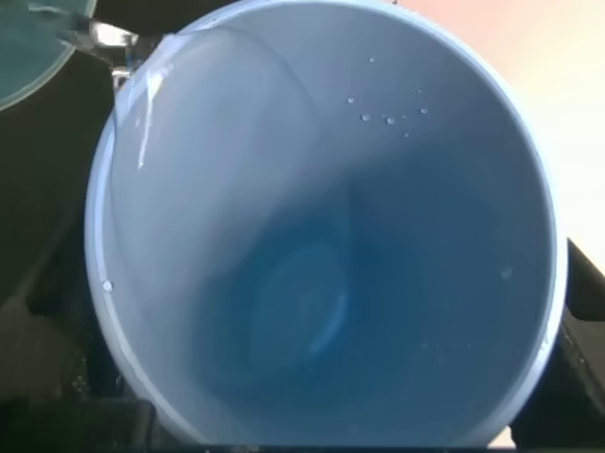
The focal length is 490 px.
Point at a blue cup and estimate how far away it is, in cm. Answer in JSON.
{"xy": [325, 239], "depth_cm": 12.8}
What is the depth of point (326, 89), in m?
0.099
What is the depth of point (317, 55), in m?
0.092
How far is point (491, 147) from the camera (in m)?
0.086
